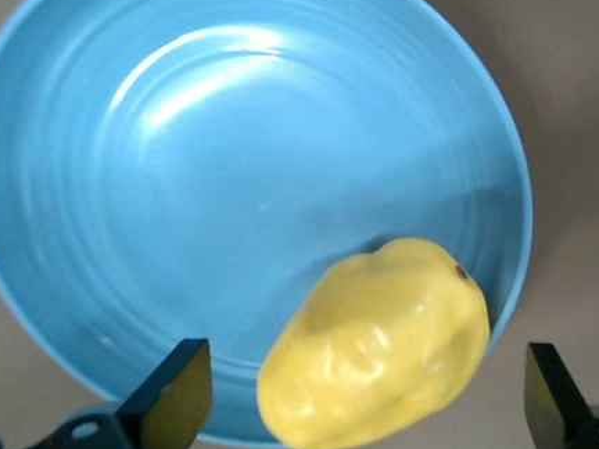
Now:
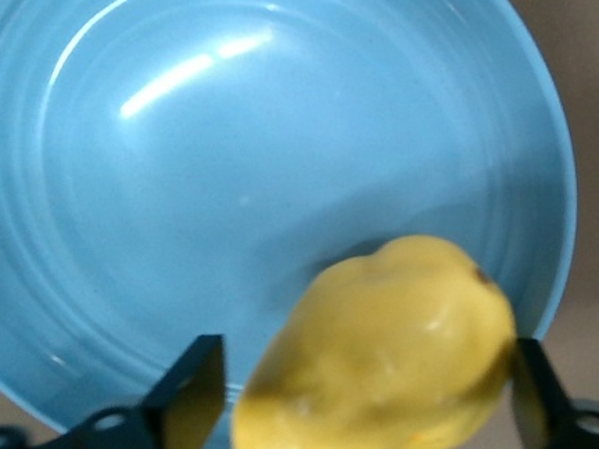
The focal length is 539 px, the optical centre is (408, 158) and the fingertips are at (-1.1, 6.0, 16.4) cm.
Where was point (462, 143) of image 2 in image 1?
[443, 163]
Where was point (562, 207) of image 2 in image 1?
[521, 214]
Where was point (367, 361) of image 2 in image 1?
[366, 335]
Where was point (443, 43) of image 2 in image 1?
[427, 83]
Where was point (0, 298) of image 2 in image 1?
[57, 283]
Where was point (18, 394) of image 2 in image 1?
[68, 362]
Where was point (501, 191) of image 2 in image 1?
[474, 202]
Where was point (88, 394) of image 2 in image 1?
[125, 366]
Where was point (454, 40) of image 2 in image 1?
[435, 81]
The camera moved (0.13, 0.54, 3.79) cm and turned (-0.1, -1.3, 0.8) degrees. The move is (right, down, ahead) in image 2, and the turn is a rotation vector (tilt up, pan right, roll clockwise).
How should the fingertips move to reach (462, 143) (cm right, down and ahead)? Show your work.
Match in image 1: (443, 163)
Lens distortion: small
Corrected for the turn = (443, 163) rotated by (0.1, 1.3, -0.8) degrees = (455, 161)
Disparity in y = 161 - 143 = 18 px
Pixels from centre = 161 - 158 = 3 px
Depth = (focal length · move down - pixels from centre · move ahead) / disparity = (539 · 0.54 - 3 · 3.79) / 18 = (291.06 - 11.37) / 18 = 279.69 / 18 = 15.5 cm
Right of the camera = (x - centre x) · depth / focal length = (462 - 408) · 15.5 / 539 = 1.6 cm
Down from the camera = (y - centre y) · depth / focal length = (143 - 158) · 15.5 / 539 = -0.4 cm
Offset = (right, down, depth) - fingertips = (1.6, -0.4, 15.5) - (-1.1, 6.0, 16.4) = (2.7, -6.4, -0.9) cm
Would the fingertips close on that exact spot? no
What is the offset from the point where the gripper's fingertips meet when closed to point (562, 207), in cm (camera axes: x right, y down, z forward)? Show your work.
Match in image 1: (521, 214)
Lens distortion: small
Corrected for the turn = (521, 214) rotated by (0.1, 1.3, -0.8) degrees = (535, 212)
Disparity in x = 535 - 562 = -27 px
Pixels from centre = 535 - 408 = 127 px
Depth = (focal length · move right - pixels from centre · move ahead) / disparity = (539 · 0.13 - 127 · 3.79) / (-27) = (70.07 - 481.33) / (-27) = -411.26 / (-27) = 15.2 cm
Right of the camera = (x - centre x) · depth / focal length = (562 - 408) · 15.2 / 539 = 4.3 cm
Down from the camera = (y - centre y) · depth / focal length = (207 - 158) · 15.2 / 539 = 1.4 cm
Offset = (right, down, depth) - fingertips = (4.3, 1.4, 15.2) - (-1.1, 6.0, 16.4) = (5.4, -4.6, -1.2) cm
Would the fingertips close on that exact spot? no
